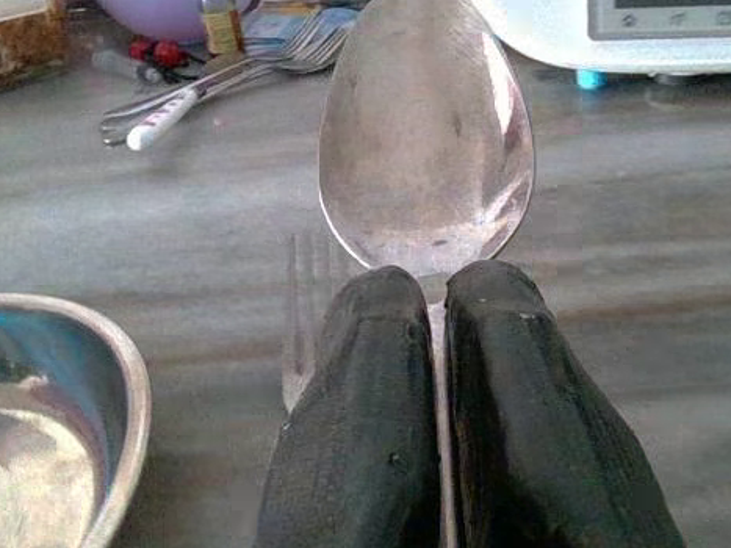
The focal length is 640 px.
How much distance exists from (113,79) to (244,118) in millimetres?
136

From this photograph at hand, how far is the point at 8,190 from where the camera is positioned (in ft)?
1.071

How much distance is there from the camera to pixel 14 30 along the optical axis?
42.0cm

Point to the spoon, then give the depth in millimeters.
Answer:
(423,127), 128 millimeters

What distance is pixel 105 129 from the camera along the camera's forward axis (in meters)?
0.373

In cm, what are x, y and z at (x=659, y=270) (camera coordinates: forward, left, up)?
(22.6, -10.6, 0.1)

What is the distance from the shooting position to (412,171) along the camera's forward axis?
0.128 m

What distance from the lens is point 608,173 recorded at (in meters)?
0.286

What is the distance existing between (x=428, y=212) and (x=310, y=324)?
9.8 cm

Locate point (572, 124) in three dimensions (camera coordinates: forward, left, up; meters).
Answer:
(0.330, -0.110, 0.080)

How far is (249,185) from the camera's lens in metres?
0.304

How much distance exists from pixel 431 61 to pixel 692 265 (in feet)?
0.490

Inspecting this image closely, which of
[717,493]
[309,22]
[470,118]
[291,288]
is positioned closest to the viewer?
[470,118]

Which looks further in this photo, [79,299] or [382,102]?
[79,299]

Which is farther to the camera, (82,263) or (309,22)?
(309,22)

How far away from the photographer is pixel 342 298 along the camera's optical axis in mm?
98

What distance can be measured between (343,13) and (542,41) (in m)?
0.197

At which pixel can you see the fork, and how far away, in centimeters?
[301,340], 21.0 centimeters

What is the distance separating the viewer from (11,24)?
41.5 centimetres
